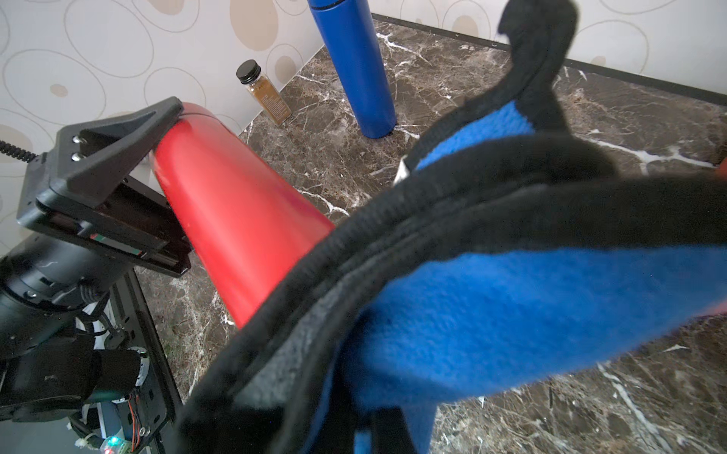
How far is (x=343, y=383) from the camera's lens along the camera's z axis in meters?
0.079

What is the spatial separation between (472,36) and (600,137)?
0.981ft

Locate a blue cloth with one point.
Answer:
(491, 307)

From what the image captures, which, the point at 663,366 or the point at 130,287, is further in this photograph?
the point at 130,287

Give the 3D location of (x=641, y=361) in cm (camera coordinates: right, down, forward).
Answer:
(25.6, 11.6, 23.3)

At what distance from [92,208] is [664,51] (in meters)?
0.615

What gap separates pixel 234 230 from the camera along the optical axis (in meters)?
0.122

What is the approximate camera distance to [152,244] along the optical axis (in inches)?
7.51

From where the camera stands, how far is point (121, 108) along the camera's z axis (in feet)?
1.534

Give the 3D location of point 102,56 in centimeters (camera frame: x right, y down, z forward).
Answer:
(-43.0, -26.1, 42.0)

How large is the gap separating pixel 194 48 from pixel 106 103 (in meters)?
0.180

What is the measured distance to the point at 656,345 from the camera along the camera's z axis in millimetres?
234

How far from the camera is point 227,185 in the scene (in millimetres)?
136

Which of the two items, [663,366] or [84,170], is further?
[663,366]

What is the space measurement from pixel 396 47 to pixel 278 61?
29.2cm

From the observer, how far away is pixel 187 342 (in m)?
0.396

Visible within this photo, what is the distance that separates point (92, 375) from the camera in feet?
1.086

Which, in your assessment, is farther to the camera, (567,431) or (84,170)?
(567,431)
